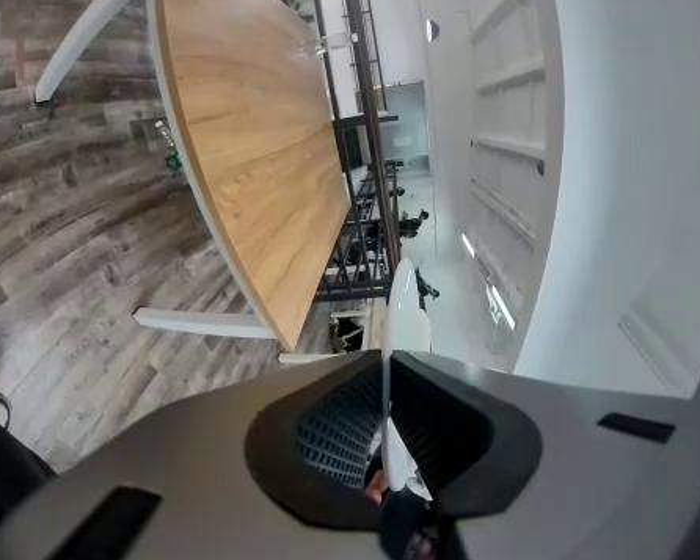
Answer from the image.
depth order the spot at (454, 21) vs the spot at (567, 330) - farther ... The spot at (454, 21).
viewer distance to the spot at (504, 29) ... 2.0 metres.
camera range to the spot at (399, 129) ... 5.1 metres.
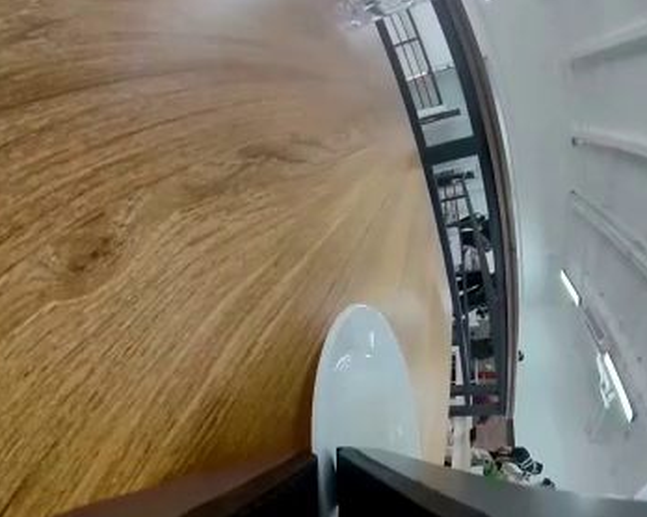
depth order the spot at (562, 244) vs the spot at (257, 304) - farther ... The spot at (562, 244).
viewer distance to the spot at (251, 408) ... 0.1 metres.
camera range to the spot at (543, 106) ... 3.6 metres.
